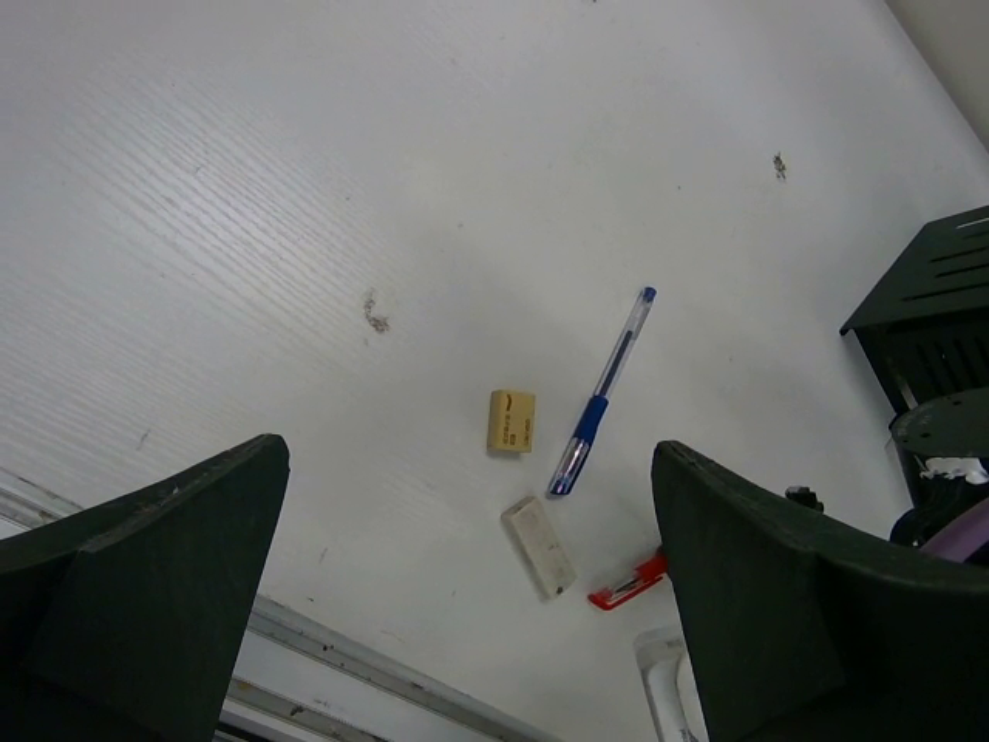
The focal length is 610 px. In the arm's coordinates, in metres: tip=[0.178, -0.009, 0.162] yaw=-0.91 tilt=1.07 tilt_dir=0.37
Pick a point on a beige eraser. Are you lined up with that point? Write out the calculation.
Beige eraser: at (513, 408)
Going straight down, the gripper lands at: (322, 449)
Error right in the image ≈ 0.098 m
Error up in the image ≈ 0.022 m
Image right, in the arm's axes = (cos(yaw), sin(yaw)) = (cos(-0.91), sin(-0.91)) = (0.614, -0.790)
Image up, in the arm's axes = (-sin(yaw), cos(yaw)) = (0.790, 0.614)
Move = error right × image right + error up × image up = 0.098 × (0.614, -0.790) + 0.022 × (0.790, 0.614) = (0.078, -0.064) m
Target = tip + move = (0.178, -0.009) + (0.078, -0.064) = (0.256, -0.073) m
Length of the move = √(0.078² + (-0.064)²) = 0.101 m
Lined up (within 0.02 m)? 0.101 ≥ 0.02, so no
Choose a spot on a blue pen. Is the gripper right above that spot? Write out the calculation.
Blue pen: at (578, 447)
Going straight down, the gripper lands at: (322, 449)
Error right in the image ≈ 0.144 m
Error up in the image ≈ 0.001 m
Image right, in the arm's axes = (cos(yaw), sin(yaw)) = (cos(-0.91), sin(-0.91)) = (0.614, -0.790)
Image up, in the arm's axes = (-sin(yaw), cos(yaw)) = (0.790, 0.614)
Move = error right × image right + error up × image up = 0.144 × (0.614, -0.790) + 0.001 × (0.790, 0.614) = (0.089, -0.113) m
Target = tip + move = (0.178, -0.009) + (0.089, -0.113) = (0.267, -0.122) m
Length of the move = √(0.089² + (-0.113)²) = 0.144 m
Lined up (within 0.02 m)? 0.144 ≥ 0.02, so no
